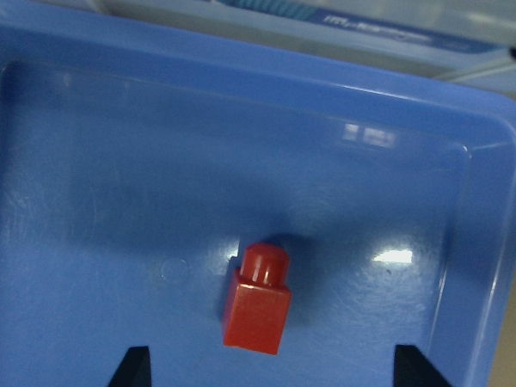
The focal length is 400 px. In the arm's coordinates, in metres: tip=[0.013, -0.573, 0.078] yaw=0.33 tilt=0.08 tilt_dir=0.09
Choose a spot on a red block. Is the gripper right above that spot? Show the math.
Red block: at (259, 297)
Where the gripper would land: (258, 302)
Gap right in the picture ≈ 0.001 m
Gap up in the picture ≈ 0.003 m
Picture right, in the arm's axes = (cos(yaw), sin(yaw)) = (cos(0.33), sin(0.33)) = (0.946, 0.324)
Picture up, in the arm's axes = (-sin(yaw), cos(yaw)) = (-0.324, 0.946)
Move = gap right * picture right + gap up * picture up = 0.001 * (0.946, 0.324) + 0.003 * (-0.324, 0.946) = (0.000, 0.003) m
Target = tip + move = (0.013, -0.573) + (0.000, 0.003) = (0.013, -0.570) m
Length of the move = sqrt(0.000^2 + 0.003^2) = 0.003 m
Lined up (within 0.02 m)? 0.003 < 0.02, so yes
